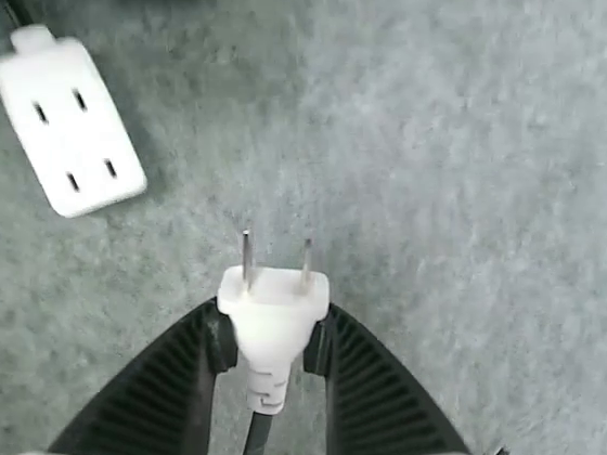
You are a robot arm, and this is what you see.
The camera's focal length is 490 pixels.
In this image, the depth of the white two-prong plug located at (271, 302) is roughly 108mm.
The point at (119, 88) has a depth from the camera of 174mm.
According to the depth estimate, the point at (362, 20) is 201mm from the camera.
